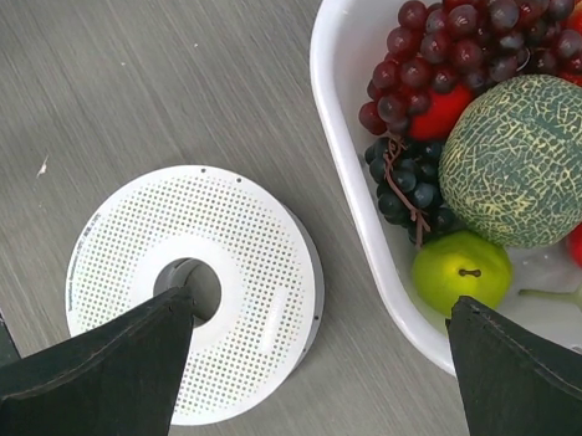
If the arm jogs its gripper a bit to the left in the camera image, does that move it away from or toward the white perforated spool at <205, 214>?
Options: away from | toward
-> toward
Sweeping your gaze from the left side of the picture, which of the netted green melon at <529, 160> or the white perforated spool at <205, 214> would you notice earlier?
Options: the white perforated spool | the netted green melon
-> the white perforated spool
